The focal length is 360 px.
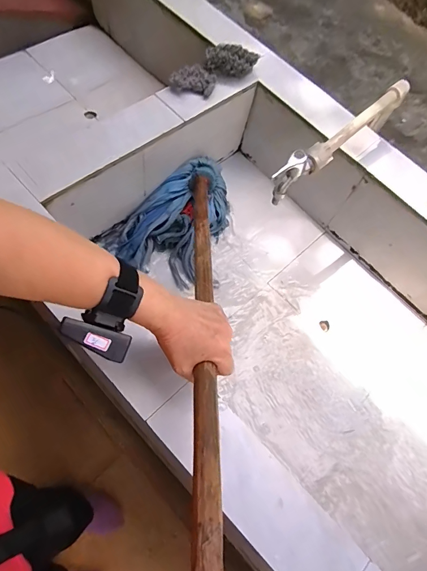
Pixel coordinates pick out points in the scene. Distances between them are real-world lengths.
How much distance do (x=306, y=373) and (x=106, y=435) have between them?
28.79 inches

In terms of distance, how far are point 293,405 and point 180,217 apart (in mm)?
433

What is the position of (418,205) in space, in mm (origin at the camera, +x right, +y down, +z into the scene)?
(365, -139, 666)

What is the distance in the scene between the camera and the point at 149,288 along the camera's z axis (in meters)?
0.37

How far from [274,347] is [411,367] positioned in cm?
29.9

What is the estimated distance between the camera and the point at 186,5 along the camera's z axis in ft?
2.94

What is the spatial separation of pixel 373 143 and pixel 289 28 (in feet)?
7.28

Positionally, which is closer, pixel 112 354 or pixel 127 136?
pixel 112 354

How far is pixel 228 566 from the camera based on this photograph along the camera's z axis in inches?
39.29

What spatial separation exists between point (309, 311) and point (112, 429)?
0.75 m

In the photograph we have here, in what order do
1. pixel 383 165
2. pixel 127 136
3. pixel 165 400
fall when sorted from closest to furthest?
pixel 165 400 < pixel 127 136 < pixel 383 165

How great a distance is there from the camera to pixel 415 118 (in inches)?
86.01

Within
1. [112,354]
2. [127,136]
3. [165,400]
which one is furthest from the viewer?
[127,136]

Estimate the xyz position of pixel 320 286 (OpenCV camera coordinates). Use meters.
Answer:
(0.231, 0.004, 0.791)

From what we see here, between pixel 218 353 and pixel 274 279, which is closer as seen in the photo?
pixel 218 353

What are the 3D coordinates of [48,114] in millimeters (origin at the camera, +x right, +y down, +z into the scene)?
(-408, -420, 917)

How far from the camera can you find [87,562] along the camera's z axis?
988 mm

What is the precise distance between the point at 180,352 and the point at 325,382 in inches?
16.73

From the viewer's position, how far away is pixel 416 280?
74.7 centimetres

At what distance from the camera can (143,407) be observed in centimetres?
44.6

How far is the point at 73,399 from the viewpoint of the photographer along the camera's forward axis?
1146 millimetres

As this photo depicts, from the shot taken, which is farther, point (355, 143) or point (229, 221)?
point (229, 221)

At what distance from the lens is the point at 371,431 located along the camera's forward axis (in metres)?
0.67
